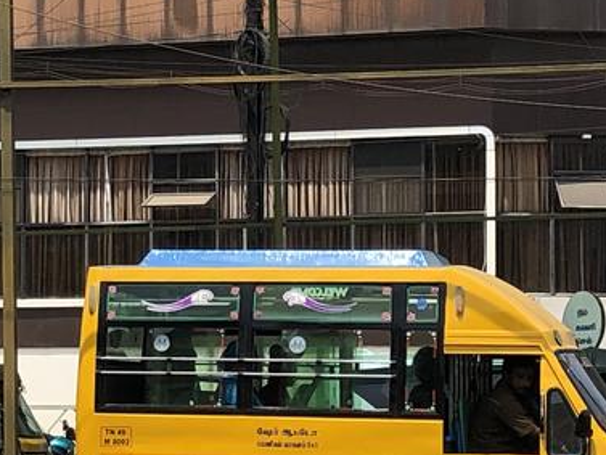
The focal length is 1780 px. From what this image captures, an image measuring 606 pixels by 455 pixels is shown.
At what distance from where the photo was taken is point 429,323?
12.2m

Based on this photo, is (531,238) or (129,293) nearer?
(129,293)

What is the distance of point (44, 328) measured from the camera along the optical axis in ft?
100

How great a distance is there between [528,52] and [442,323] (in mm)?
18763

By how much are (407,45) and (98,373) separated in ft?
61.4

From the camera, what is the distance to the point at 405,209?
3004 centimetres

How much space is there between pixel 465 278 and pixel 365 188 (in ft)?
58.9

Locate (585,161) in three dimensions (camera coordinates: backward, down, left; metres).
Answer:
(-30.31, -1.10, -4.73)

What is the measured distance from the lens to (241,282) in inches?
494

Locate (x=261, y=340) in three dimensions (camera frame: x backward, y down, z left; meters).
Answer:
(-12.38, 0.78, 0.29)

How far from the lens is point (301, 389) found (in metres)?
12.3

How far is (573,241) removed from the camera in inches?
1186

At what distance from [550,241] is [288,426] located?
60.2ft

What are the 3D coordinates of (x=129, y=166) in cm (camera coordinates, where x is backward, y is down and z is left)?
(-3086, -106, 301)

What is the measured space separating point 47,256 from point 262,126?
349 inches

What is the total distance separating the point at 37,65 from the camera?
102 ft

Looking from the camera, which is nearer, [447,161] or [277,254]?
[277,254]

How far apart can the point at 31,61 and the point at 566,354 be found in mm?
20196

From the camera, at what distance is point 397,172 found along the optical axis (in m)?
30.2

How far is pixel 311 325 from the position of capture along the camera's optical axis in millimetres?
12388
